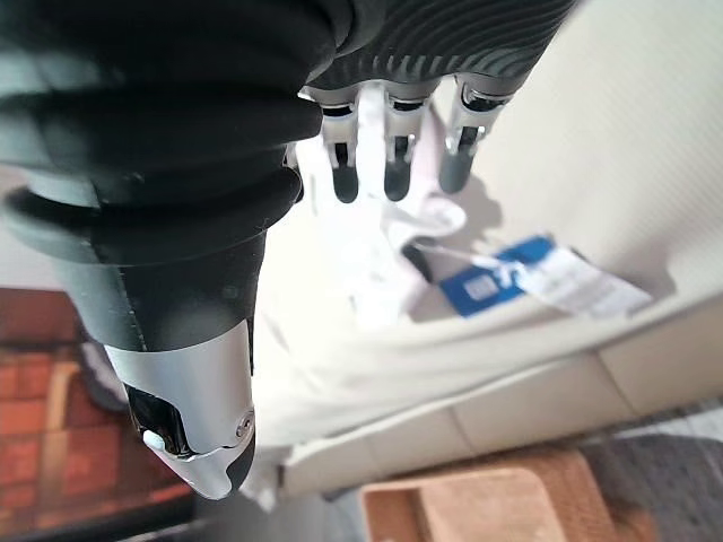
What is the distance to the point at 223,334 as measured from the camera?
66 millimetres

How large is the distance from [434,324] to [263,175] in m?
0.326

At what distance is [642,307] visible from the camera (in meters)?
0.301

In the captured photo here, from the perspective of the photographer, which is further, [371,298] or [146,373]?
[371,298]

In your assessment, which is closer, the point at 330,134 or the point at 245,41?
the point at 245,41

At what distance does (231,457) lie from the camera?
82mm

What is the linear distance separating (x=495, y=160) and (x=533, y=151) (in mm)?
27

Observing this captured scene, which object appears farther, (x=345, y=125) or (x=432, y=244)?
(x=432, y=244)

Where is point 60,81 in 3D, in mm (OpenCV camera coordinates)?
(-32, -23, 40)

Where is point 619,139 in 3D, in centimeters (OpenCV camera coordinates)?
(17.7, -9.4, 23.5)

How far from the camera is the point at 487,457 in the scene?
20.01 inches

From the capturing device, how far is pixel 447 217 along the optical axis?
0.307 metres

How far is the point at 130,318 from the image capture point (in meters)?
0.057

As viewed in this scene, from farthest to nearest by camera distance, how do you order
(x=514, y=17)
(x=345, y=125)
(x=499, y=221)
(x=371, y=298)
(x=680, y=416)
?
(x=680, y=416)
(x=371, y=298)
(x=499, y=221)
(x=345, y=125)
(x=514, y=17)

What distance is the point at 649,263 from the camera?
265 mm

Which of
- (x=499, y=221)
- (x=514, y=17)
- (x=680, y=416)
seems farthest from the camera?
(x=680, y=416)

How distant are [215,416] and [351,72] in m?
0.085

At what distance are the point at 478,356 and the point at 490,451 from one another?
0.197 meters

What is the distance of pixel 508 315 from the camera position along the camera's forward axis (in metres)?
0.327

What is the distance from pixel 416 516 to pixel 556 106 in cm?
72.8

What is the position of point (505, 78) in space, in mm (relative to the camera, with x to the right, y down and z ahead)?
(42, -55, 97)

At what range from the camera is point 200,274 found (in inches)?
2.27

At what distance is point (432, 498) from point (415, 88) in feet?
2.455
